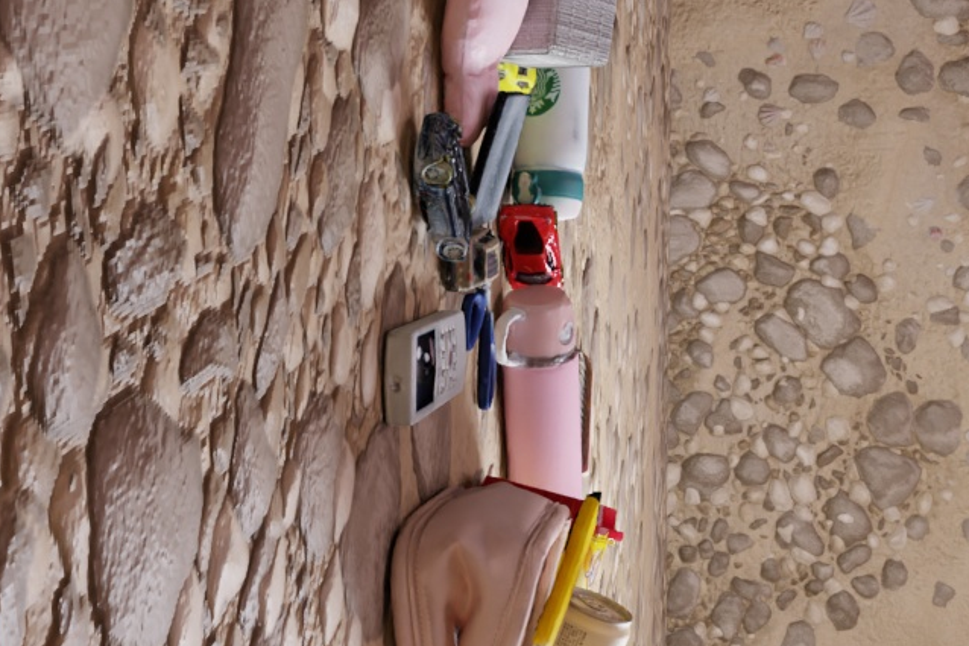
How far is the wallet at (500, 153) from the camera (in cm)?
99.4
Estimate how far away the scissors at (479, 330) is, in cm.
107.4
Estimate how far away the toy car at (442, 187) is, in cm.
88.3
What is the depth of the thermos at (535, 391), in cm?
118.1
